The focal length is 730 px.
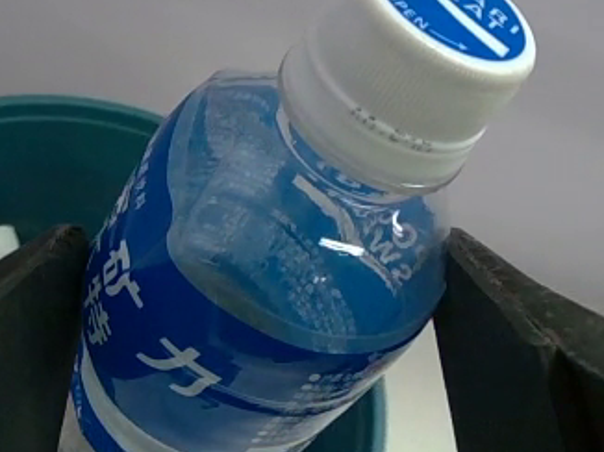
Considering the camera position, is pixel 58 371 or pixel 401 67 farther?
pixel 58 371

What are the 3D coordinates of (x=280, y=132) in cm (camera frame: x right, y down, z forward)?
(-0.3, -1.5, 11.1)

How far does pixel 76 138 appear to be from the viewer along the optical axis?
344 mm

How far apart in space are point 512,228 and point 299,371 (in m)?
0.632

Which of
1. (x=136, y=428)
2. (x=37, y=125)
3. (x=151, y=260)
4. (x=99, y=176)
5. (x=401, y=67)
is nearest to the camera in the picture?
(x=401, y=67)

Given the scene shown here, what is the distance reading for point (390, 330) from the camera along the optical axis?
116mm

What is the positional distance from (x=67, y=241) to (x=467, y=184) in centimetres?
56.4

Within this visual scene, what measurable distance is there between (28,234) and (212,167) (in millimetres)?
296

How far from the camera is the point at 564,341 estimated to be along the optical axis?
0.288ft

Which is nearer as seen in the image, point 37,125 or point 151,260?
point 151,260

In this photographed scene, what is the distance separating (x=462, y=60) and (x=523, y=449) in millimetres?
50

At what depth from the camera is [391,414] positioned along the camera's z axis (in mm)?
649

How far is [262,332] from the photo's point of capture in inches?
4.23

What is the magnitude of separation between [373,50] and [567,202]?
0.633 metres

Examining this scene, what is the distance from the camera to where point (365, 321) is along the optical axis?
11.3cm

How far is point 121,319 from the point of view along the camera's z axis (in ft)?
0.398

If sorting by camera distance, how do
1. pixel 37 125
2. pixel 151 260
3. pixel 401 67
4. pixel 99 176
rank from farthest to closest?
pixel 99 176
pixel 37 125
pixel 151 260
pixel 401 67

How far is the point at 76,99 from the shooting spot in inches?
13.23

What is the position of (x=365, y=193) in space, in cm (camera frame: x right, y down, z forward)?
(0.9, -0.5, 10.8)

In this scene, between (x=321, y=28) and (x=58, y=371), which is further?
(x=58, y=371)

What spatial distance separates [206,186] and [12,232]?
282 millimetres

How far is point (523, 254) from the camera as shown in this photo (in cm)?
74.2

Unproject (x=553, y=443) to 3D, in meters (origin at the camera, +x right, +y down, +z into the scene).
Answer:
(0.028, 0.024, 0.084)
